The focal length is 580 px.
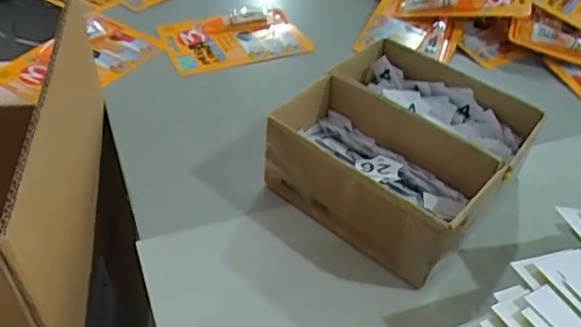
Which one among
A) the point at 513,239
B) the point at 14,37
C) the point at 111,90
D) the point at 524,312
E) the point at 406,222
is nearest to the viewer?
the point at 524,312

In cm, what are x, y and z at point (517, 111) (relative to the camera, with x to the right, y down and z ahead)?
(18.4, -4.2, 46.9)

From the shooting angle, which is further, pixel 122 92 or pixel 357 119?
pixel 122 92

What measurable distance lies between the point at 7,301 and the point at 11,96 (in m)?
0.29

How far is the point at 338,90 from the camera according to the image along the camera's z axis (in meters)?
0.47

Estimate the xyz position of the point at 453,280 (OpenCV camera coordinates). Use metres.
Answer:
(0.121, 0.087, 0.428)

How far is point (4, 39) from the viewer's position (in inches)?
64.40

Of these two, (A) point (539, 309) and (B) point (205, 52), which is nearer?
(A) point (539, 309)

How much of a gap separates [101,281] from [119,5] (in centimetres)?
29.6

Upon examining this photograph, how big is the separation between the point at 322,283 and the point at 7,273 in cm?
20.6

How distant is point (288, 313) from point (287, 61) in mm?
299

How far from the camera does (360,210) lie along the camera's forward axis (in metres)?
0.42

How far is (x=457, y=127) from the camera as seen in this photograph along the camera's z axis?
1.637ft

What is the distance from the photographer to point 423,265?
40.1 centimetres

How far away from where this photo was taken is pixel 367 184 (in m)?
0.40

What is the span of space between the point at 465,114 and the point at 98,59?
357 millimetres

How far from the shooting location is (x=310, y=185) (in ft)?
1.47

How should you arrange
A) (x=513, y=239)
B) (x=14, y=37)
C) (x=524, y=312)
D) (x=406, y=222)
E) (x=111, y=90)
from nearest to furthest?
(x=524, y=312) → (x=406, y=222) → (x=513, y=239) → (x=111, y=90) → (x=14, y=37)

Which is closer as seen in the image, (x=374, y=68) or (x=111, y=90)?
(x=374, y=68)

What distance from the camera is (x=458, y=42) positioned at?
0.64 m

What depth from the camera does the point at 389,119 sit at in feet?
1.54

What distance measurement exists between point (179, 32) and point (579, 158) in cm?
40.9

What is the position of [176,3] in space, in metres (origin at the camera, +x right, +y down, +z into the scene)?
(-0.123, -0.174, 0.627)
